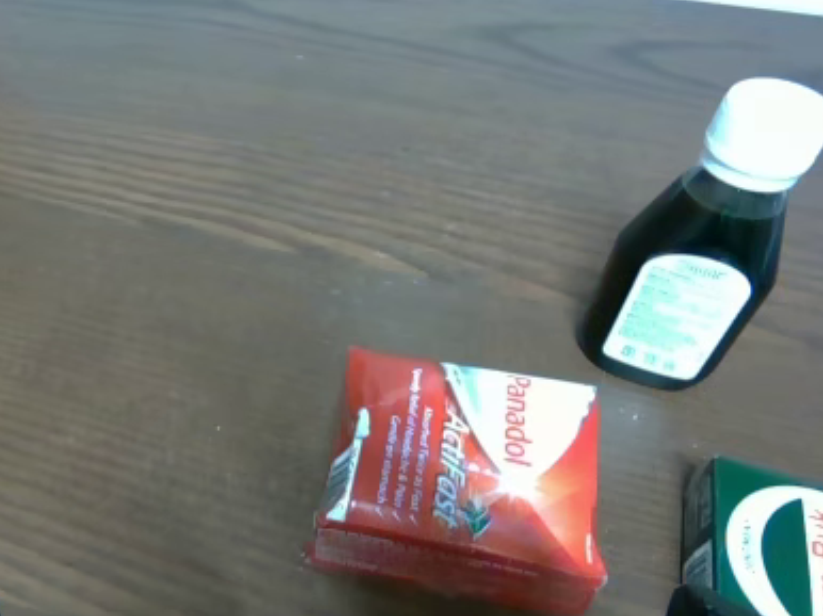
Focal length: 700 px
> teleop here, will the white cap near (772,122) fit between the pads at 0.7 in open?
no
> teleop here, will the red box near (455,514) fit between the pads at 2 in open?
no
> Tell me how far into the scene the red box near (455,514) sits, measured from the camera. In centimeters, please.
Approximately 20.0 cm.
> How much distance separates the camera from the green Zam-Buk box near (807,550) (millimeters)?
201 mm from the camera.
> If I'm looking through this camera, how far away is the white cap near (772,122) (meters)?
It's roughly 0.196 m from the lens.
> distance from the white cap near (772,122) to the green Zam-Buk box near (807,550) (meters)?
Somewhere around 0.125 m.
